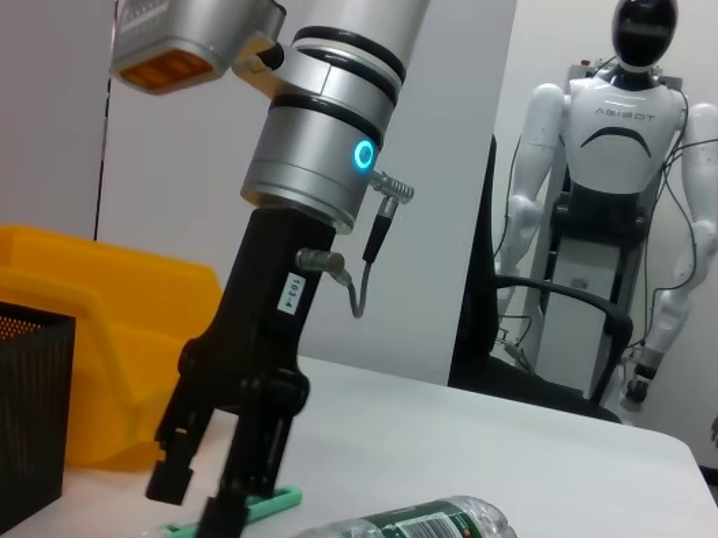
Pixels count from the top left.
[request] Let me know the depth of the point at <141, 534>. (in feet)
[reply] 1.4 feet.
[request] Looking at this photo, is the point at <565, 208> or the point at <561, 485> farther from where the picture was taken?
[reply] The point at <565, 208>.
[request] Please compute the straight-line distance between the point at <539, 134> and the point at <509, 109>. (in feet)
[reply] 1.3 feet.
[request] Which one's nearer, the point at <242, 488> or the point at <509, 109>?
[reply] The point at <242, 488>.
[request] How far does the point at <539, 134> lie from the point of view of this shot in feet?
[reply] 7.5 feet.
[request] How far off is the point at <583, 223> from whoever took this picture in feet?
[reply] 7.8 feet.
